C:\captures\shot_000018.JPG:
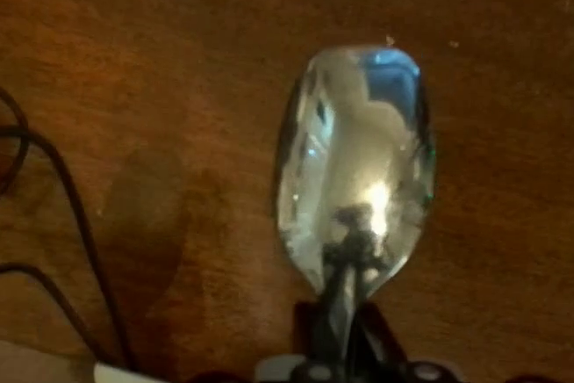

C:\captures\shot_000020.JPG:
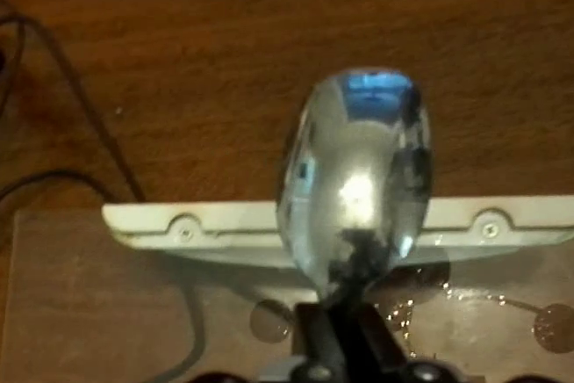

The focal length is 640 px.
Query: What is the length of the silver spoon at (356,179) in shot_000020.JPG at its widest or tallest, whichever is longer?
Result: About 5.8 centimetres.
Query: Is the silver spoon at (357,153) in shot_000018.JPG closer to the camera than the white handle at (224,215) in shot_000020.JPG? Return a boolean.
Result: True
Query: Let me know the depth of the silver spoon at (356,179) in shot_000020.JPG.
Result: About 15.1 centimetres.
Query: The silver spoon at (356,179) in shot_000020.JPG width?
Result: About 3.6 centimetres.
